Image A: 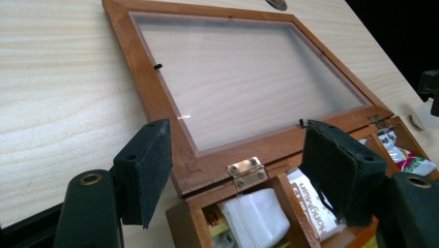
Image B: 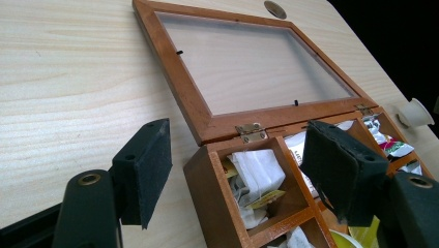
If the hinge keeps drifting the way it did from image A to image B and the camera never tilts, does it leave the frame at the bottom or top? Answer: top
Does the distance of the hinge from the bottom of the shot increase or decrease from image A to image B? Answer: increase
